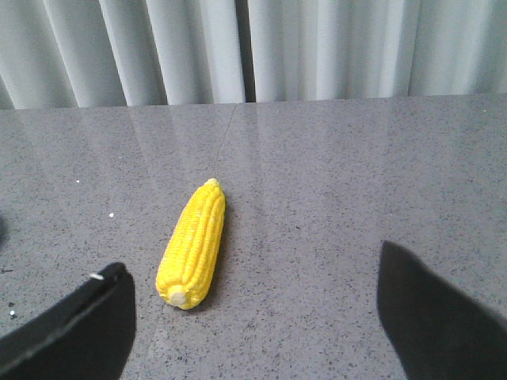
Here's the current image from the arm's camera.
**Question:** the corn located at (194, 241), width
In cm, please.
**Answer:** 4.9 centimeters.

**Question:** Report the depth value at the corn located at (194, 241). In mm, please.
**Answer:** 364 millimeters.

